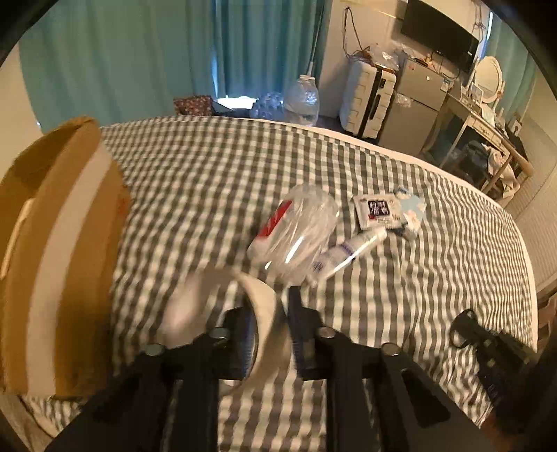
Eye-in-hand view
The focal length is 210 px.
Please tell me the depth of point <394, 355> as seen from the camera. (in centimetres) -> The camera sees point <394, 355> at a depth of 5.8 centimetres.
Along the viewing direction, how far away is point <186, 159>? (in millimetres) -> The camera sees point <186, 159> at a depth of 296 millimetres.
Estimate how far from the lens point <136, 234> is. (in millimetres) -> From the viewpoint of this photo, point <136, 234> is 233 millimetres away.
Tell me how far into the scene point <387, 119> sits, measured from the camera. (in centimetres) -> Point <387, 119> sits 121.2 centimetres from the camera.
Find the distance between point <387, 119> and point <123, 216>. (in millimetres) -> Straight-line distance, point <387, 119> to point <123, 216>: 1659 millimetres.
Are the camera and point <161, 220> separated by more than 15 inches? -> nope
